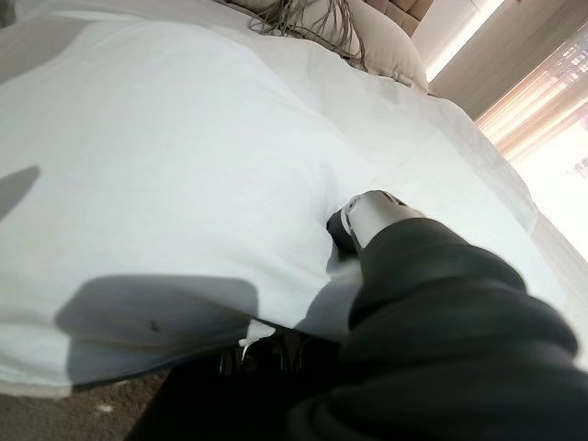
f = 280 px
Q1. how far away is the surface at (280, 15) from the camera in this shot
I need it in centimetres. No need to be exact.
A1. approx. 86cm

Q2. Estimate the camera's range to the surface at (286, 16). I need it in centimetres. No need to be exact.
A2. approx. 87cm

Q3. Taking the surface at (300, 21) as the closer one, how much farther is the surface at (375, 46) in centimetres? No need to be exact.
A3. approx. 26cm

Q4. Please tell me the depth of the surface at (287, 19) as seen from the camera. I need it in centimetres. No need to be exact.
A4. approx. 87cm

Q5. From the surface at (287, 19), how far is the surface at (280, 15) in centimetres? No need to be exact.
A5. approx. 2cm

